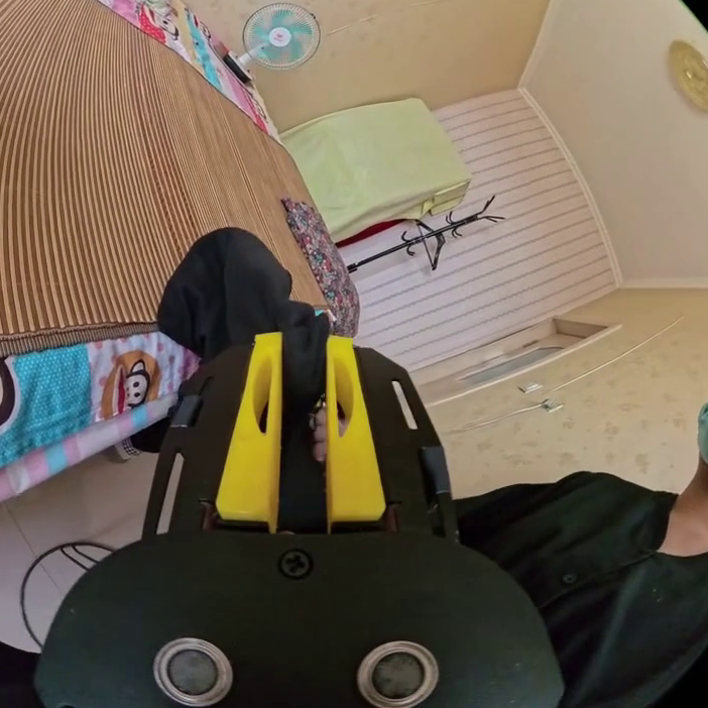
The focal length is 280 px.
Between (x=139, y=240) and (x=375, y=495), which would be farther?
(x=139, y=240)

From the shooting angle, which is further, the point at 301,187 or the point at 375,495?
the point at 301,187

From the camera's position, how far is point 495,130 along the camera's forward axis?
1.965 metres

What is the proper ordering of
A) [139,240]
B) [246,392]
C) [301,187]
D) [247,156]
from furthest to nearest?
[301,187] → [247,156] → [139,240] → [246,392]

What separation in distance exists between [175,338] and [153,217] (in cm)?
15.0

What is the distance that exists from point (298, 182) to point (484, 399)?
52.23 inches

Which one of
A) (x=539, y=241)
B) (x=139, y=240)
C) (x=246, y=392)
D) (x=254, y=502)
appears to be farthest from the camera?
(x=539, y=241)

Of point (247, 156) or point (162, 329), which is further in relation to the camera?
point (247, 156)

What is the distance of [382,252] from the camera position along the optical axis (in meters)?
2.080

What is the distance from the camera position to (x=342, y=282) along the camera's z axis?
90.4 cm

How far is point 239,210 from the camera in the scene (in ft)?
1.539

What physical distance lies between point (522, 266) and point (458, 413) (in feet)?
5.240

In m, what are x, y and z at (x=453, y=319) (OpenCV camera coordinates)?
(0.847, -0.286, 2.354)

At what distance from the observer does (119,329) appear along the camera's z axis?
0.574ft

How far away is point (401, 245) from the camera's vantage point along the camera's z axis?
2.046m

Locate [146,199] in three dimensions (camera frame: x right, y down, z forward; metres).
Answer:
(-0.229, -0.177, 0.236)

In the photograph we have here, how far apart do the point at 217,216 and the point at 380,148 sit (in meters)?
1.884

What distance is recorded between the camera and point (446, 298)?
2.318 meters

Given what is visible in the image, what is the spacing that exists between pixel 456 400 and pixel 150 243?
5.206 ft

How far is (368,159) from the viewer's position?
68.55 inches

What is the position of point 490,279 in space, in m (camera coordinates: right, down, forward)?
(1.162, -0.602, 2.230)

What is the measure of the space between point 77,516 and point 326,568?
30.40 inches

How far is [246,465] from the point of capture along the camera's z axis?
0.223 feet
